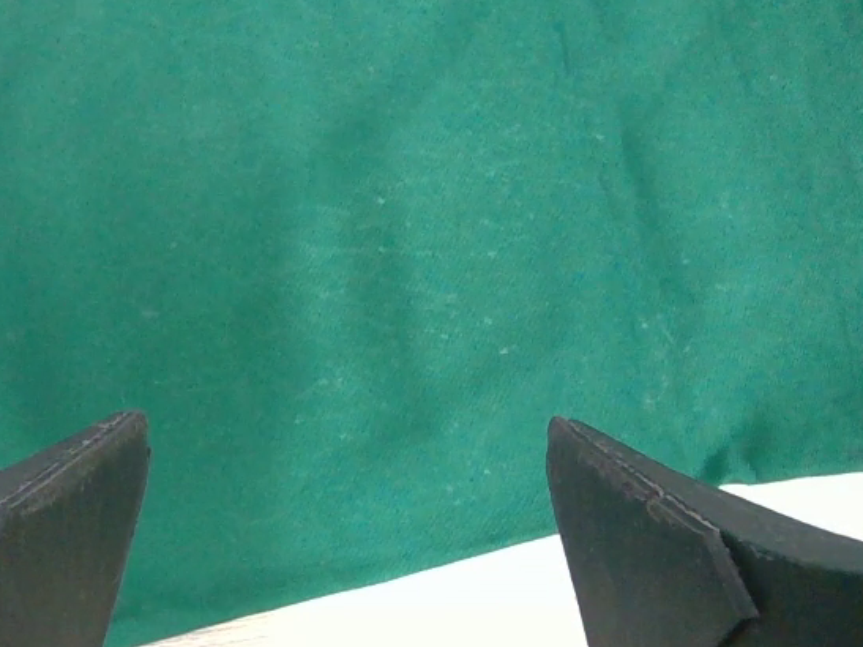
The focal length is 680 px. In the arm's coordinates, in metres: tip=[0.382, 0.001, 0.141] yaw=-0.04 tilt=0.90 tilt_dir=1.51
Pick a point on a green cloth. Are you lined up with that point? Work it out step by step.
Green cloth: pixel (363, 213)
Going straight down, the gripper lands at: (341, 400)
Error right in the image ≈ 0.008 m
Error up in the image ≈ 0.073 m
Image right, in the arm's axes = (cos(yaw), sin(yaw)) = (cos(-0.04), sin(-0.04)) = (0.999, -0.040)
Image up, in the arm's axes = (-sin(yaw), cos(yaw)) = (0.040, 0.999)
Move = error right × image right + error up × image up = 0.008 × (0.999, -0.040) + 0.073 × (0.040, 0.999) = (0.011, 0.073) m
Goal = tip + move = (0.382, 0.001) + (0.011, 0.073) = (0.393, 0.074) m
Distance to move = √(0.011² + 0.073²) = 0.074 m
Lined up (within 0.02 m)? 0.074 ≥ 0.02, so no
